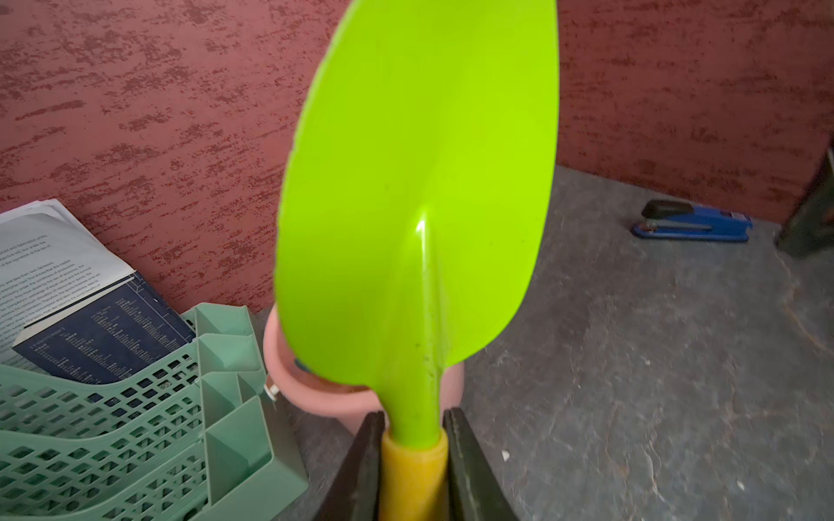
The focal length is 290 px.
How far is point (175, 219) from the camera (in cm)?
47.2
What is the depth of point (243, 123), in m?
0.47
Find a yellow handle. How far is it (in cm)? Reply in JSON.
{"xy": [412, 487], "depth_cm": 7.0}
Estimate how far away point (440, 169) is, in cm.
6.2
